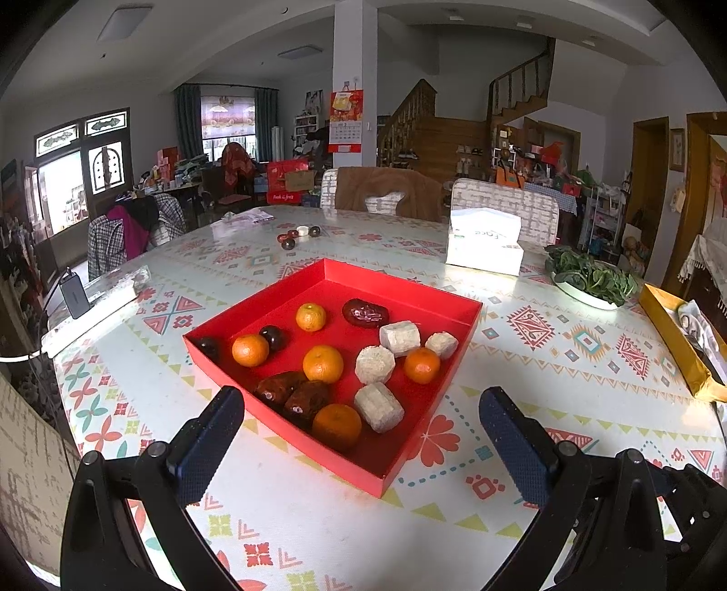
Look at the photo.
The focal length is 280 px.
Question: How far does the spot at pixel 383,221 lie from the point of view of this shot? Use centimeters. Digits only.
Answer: 72.0

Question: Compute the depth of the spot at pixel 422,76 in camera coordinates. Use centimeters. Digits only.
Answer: 362.8

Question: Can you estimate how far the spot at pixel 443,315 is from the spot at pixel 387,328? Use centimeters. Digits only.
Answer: 10.1

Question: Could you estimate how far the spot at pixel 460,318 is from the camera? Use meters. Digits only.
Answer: 0.316

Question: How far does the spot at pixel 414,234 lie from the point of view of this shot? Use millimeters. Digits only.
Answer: 627

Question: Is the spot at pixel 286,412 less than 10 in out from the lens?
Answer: Yes.

